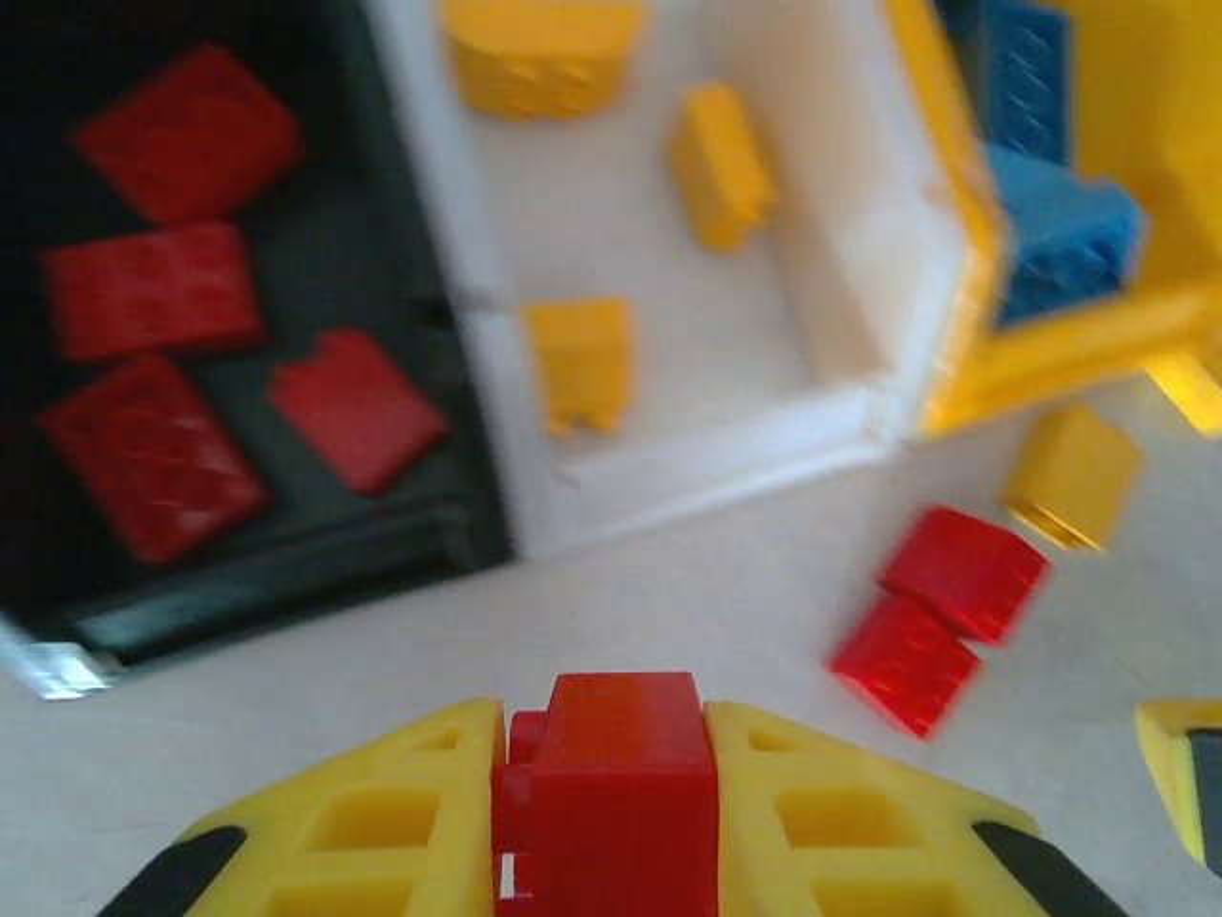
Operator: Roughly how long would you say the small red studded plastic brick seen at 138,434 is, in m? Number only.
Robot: 0.053
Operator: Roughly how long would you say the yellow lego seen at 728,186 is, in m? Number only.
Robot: 0.047
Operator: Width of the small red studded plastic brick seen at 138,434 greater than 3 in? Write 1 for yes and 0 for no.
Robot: 0
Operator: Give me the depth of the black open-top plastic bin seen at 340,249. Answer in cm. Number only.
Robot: 23.3
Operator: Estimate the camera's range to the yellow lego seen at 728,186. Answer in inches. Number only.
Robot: 8.9
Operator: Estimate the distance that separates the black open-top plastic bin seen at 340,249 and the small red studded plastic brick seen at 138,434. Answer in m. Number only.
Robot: 0.080
